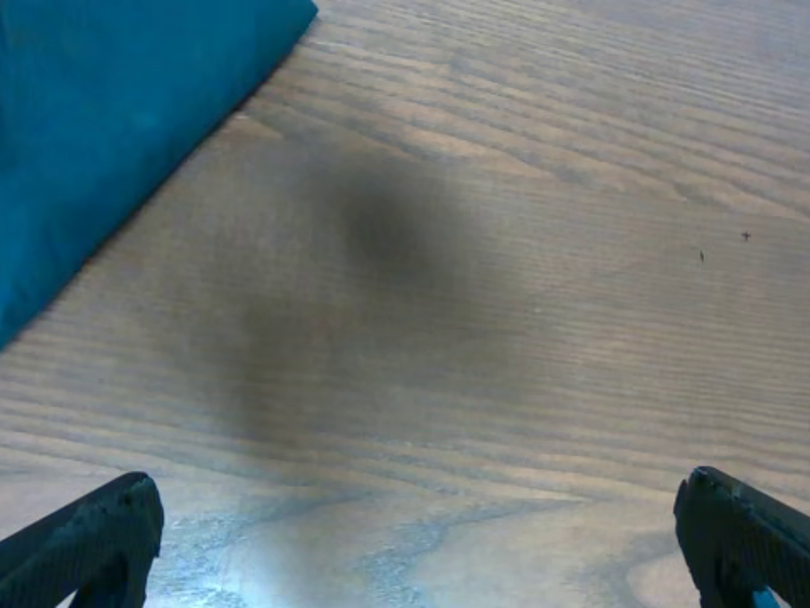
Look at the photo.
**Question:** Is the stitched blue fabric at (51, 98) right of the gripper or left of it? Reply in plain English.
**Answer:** For alignment with the stitched blue fabric at (51, 98), the direction of travel is left.

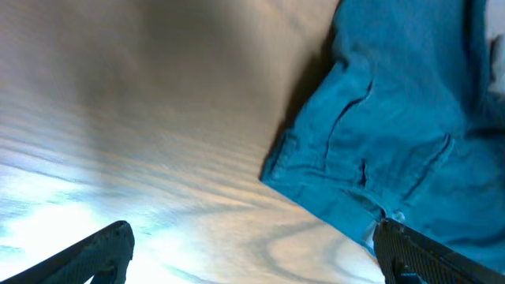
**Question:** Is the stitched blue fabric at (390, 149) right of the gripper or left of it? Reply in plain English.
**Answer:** For alignment with the stitched blue fabric at (390, 149), the direction of travel is right.

